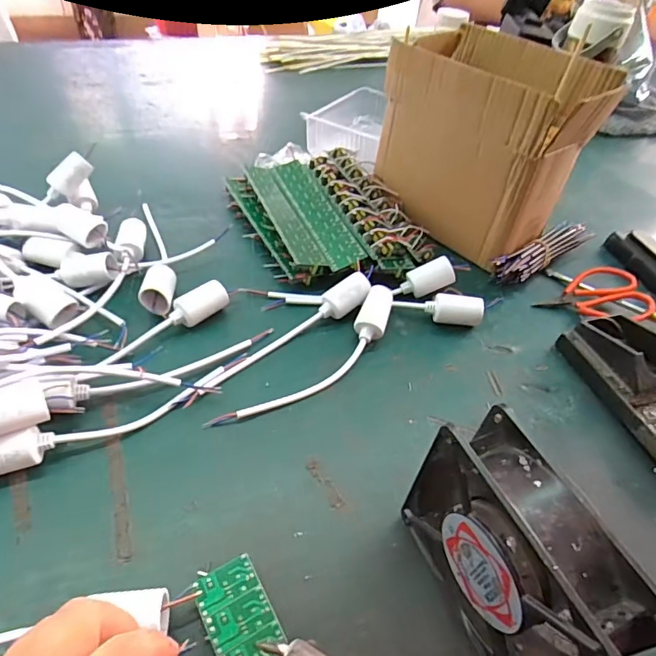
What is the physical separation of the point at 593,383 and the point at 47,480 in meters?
0.443

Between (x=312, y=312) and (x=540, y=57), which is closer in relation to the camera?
(x=312, y=312)

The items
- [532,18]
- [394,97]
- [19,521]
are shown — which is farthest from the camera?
[532,18]

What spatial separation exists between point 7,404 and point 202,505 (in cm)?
14.2

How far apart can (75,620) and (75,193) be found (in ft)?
1.445

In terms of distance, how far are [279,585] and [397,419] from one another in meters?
0.153

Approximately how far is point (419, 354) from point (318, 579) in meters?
0.215

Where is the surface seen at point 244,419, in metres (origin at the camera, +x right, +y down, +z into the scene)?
(-0.066, 0.072, 0.370)

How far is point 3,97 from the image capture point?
29.21 inches

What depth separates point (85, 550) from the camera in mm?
296

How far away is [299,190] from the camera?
55.8cm

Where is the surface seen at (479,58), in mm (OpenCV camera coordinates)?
(177, -316, 552)

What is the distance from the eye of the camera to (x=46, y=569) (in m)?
0.287

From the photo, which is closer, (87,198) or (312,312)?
(312,312)

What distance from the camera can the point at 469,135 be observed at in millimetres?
460

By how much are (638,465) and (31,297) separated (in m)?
0.520

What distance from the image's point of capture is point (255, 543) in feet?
1.008

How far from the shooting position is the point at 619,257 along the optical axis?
55.5 cm

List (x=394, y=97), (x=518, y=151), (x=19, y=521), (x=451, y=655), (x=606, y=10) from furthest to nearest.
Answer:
(x=606, y=10) → (x=394, y=97) → (x=518, y=151) → (x=19, y=521) → (x=451, y=655)

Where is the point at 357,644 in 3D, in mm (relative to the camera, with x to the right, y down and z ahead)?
(17, 185, 275)

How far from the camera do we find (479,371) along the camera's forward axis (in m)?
0.429

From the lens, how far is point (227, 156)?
660mm
